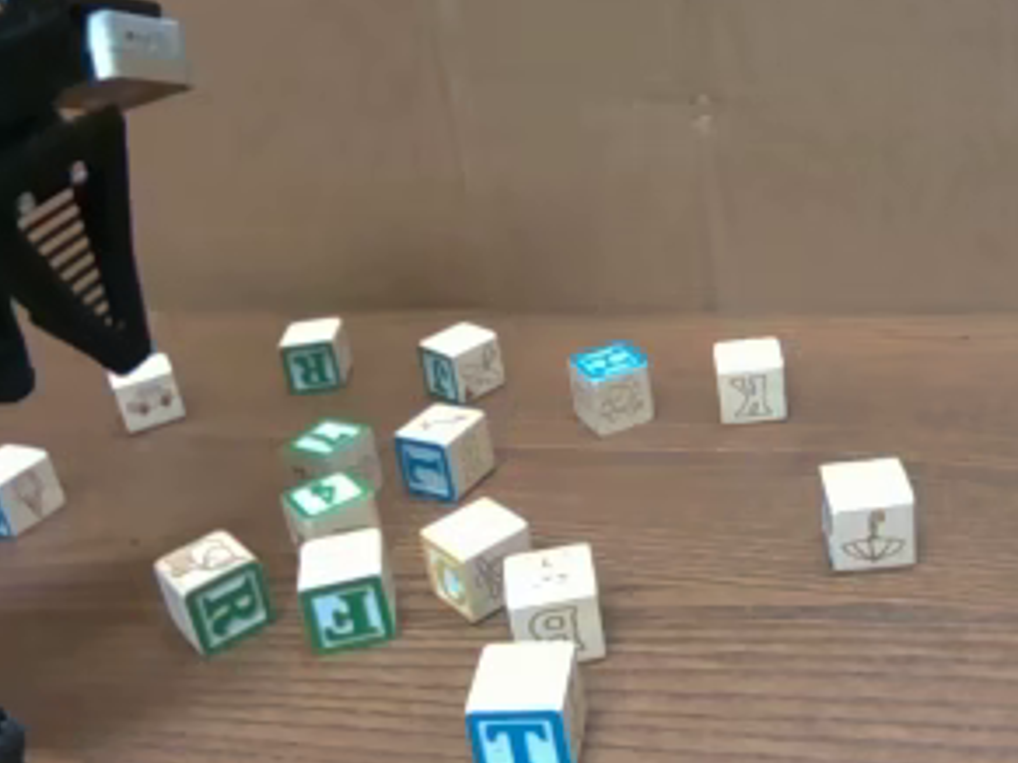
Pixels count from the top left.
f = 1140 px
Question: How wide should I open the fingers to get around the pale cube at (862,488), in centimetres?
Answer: 3.2

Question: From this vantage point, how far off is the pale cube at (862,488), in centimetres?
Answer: 41.0

